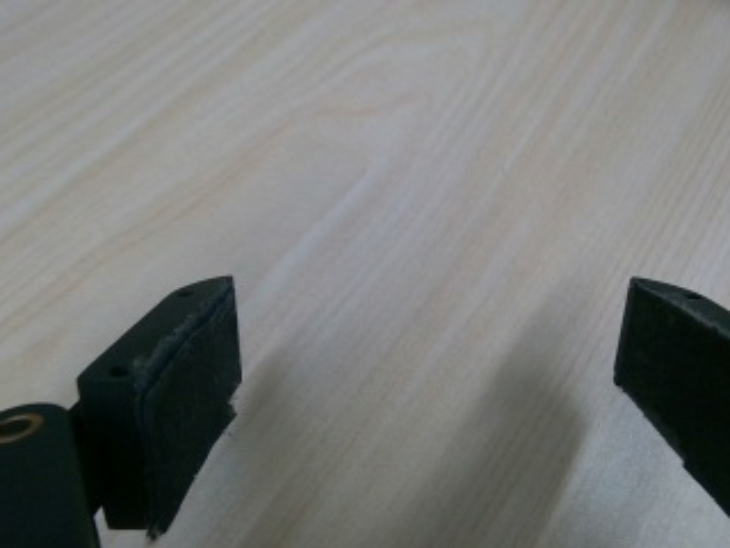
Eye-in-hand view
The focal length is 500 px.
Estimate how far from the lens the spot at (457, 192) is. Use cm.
13.6 centimetres
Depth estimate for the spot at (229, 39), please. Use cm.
16.1 centimetres
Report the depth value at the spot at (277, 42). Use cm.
16.0 centimetres
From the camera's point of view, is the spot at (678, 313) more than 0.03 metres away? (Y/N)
Y
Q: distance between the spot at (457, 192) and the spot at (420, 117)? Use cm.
2.8 centimetres
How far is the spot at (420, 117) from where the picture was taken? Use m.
0.147 metres
